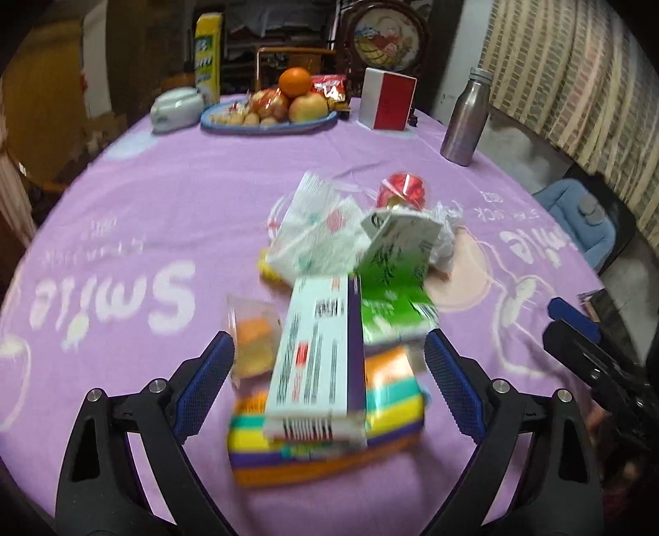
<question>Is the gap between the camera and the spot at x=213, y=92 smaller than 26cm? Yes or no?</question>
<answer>No</answer>
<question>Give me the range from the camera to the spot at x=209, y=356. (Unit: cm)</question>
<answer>8.7cm, roughly.</answer>
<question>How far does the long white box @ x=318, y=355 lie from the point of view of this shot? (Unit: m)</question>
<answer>It's roughly 0.112m from the lens.</answer>
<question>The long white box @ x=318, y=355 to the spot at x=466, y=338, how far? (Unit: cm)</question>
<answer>14.1cm or so.</answer>
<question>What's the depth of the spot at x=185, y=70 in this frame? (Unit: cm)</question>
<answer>210.7cm or so.</answer>
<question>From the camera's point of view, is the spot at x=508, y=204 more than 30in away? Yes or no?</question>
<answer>No</answer>
